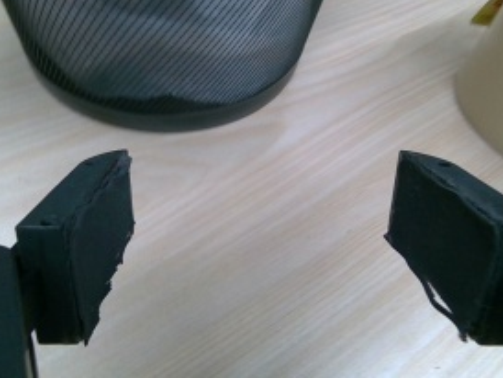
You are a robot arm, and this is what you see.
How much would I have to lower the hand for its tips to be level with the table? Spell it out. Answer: three inches
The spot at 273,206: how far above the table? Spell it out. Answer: zero inches
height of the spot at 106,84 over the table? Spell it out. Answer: one inch
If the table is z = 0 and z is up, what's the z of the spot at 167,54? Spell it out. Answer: two inches
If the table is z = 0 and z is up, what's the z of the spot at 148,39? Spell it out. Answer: two inches
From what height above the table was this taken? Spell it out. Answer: seven inches
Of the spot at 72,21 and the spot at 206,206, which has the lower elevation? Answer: the spot at 206,206
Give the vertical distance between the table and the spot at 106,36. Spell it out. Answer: two inches
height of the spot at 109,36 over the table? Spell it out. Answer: two inches
